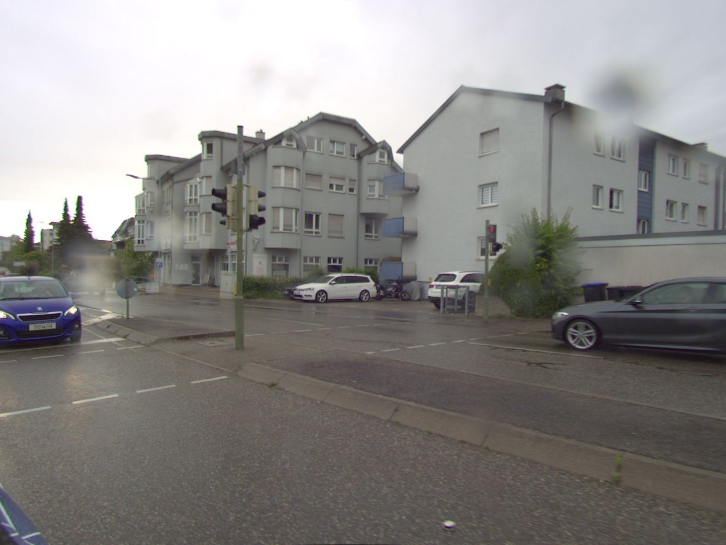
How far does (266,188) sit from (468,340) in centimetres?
2417

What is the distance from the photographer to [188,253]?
38.9 m

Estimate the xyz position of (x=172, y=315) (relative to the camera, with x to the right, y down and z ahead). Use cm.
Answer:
(-728, 158, 1711)

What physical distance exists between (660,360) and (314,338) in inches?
266

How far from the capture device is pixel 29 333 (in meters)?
8.94

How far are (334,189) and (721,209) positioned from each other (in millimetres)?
27311

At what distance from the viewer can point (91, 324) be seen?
1374 centimetres

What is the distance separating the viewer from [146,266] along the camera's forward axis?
51.5 metres

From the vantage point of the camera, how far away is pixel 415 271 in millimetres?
27610

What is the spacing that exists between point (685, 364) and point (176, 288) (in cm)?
3737

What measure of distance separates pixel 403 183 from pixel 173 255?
22.0m

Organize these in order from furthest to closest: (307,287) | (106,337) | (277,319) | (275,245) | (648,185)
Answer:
(275,245)
(648,185)
(307,287)
(277,319)
(106,337)

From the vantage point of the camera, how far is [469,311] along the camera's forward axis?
711 inches

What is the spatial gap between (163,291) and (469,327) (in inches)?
1185

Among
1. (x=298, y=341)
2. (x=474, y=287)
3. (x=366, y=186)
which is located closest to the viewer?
(x=298, y=341)

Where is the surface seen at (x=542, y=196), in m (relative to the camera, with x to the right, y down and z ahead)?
(8.06, -3.32, 20.52)

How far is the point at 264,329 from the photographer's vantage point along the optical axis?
12.2 meters

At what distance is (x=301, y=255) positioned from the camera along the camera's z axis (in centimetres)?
3320

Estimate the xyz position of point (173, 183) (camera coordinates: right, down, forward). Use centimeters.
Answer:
(-1630, -743, 3842)

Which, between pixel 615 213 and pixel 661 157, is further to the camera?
pixel 661 157

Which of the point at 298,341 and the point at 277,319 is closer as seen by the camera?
the point at 298,341

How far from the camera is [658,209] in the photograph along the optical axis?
2601 cm

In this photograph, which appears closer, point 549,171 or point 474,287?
point 474,287
